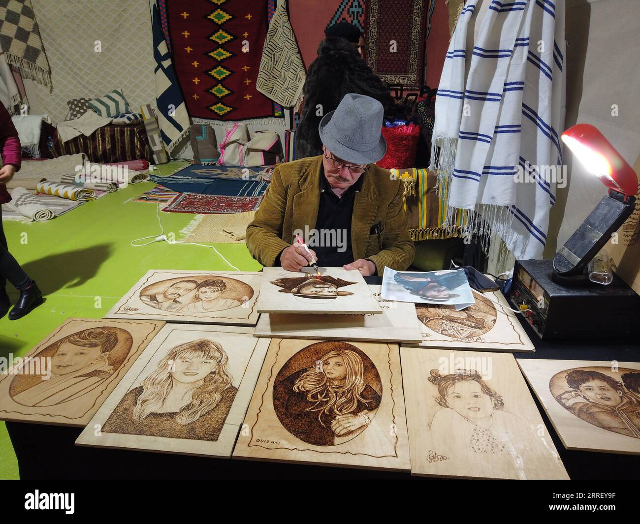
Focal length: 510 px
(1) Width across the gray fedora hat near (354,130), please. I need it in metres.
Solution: 0.22
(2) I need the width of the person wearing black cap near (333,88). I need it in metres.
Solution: 0.48
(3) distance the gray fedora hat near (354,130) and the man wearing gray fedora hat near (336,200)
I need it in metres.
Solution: 0.31
